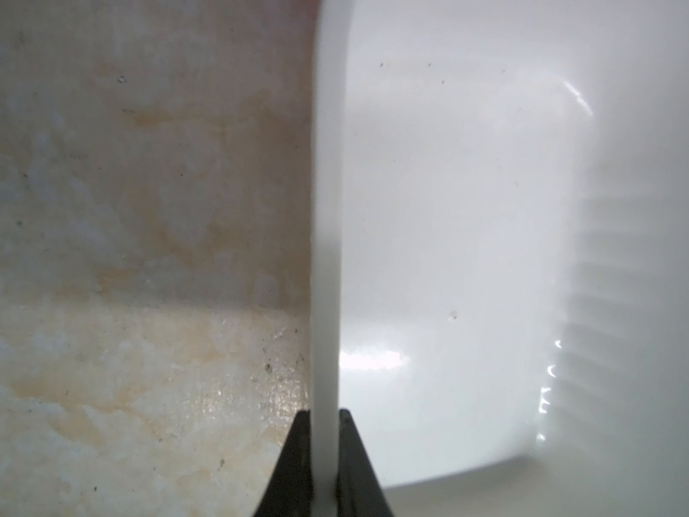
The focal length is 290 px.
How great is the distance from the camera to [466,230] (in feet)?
0.475

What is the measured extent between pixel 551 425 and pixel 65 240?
0.269 meters

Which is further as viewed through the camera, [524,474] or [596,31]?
[524,474]

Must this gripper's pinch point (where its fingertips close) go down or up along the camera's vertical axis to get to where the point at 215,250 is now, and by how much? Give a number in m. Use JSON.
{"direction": "up", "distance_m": 0.055}

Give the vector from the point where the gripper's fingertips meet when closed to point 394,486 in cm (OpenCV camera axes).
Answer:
(3.3, 6.8, 6.7)

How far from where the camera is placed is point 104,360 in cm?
13.5

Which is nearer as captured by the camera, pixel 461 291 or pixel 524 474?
pixel 461 291

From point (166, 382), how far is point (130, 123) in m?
0.117

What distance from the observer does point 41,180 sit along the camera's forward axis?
0.124 meters

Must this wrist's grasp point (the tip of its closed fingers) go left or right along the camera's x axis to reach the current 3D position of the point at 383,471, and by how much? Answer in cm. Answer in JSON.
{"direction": "right", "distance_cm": 2.6}

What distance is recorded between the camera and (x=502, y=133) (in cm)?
14.1

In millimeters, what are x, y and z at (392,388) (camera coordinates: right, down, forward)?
(25, 64, 154)

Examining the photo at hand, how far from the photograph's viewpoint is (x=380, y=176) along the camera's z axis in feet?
0.452

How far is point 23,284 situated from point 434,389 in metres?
0.206

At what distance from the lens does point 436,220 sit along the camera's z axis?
0.142 metres

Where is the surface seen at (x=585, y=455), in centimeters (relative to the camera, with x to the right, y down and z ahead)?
(12.9, 9.9, 16.1)

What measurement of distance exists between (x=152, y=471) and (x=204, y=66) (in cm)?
18.9

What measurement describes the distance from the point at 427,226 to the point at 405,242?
13 mm

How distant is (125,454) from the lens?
0.460 ft

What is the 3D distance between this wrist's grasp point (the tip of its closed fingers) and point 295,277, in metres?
0.068

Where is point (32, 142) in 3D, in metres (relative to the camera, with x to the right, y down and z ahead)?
(-0.139, -0.049, 0.122)

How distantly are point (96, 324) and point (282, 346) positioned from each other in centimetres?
8.9

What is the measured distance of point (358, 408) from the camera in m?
0.153

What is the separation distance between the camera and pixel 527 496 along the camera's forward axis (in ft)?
0.544

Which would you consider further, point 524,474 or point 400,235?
point 524,474
